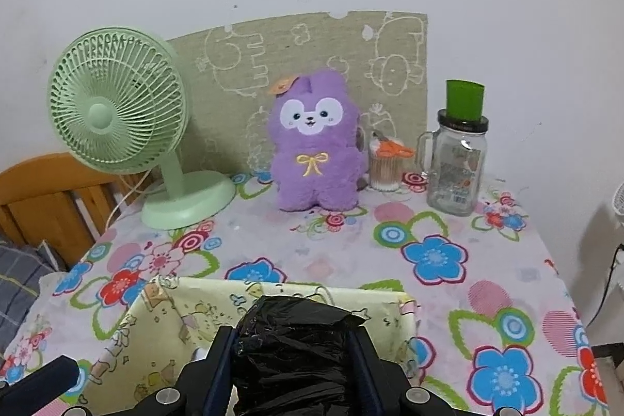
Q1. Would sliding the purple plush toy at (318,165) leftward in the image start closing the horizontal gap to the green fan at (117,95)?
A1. Yes

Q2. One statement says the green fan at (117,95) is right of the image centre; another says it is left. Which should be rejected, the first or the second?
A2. The first

